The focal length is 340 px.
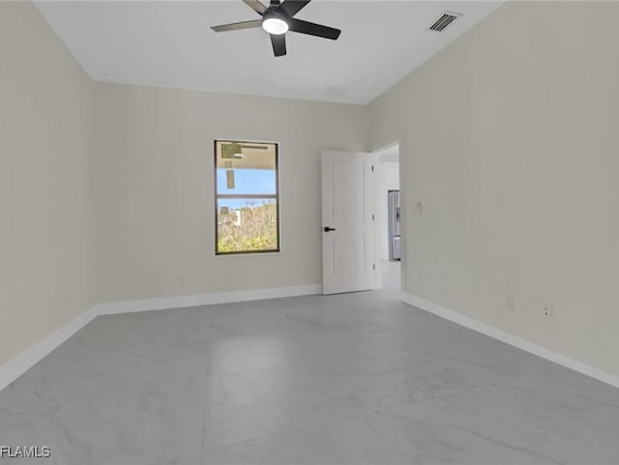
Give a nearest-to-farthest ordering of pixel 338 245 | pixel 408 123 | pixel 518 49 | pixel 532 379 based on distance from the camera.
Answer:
pixel 532 379
pixel 518 49
pixel 408 123
pixel 338 245

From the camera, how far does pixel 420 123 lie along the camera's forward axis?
393cm

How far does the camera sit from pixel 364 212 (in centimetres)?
514

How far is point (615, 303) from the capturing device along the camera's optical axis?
205 centimetres

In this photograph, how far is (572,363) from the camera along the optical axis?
7.55ft

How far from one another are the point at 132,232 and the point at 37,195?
1.55 meters

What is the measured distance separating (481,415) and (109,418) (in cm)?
202

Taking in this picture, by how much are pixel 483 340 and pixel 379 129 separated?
10.6 ft

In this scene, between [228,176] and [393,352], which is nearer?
[393,352]

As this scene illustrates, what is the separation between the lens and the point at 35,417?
194 cm

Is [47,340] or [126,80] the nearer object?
[47,340]

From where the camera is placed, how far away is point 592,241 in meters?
2.17

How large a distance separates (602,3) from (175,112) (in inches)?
170

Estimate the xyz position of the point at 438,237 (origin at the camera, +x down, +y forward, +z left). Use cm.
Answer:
(6, 369, -143)

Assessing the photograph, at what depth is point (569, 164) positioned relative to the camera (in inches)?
90.6

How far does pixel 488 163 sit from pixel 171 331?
3.42m

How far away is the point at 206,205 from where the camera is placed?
461 cm

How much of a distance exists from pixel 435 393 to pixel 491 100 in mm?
2478

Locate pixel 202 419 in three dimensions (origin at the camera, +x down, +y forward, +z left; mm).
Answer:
(1009, 1859, 571)

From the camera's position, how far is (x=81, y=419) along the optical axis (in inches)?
75.0

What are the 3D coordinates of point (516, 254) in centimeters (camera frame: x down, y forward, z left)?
(18, 273, -171)

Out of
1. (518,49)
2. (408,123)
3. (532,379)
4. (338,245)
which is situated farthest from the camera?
(338,245)

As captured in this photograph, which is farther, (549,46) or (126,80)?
(126,80)
